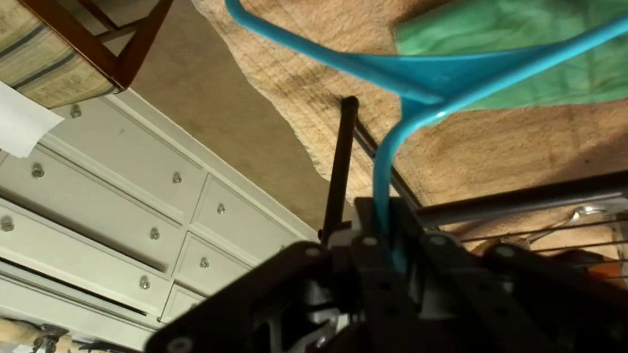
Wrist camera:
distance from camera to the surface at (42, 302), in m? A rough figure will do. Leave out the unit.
1.16
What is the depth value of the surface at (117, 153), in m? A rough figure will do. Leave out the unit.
1.47
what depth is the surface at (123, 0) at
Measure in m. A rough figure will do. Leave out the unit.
1.23
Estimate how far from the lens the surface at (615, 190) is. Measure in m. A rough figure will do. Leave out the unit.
0.22
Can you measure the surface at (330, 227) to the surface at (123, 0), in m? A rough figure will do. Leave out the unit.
1.23
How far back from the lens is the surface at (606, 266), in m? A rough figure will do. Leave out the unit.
0.56
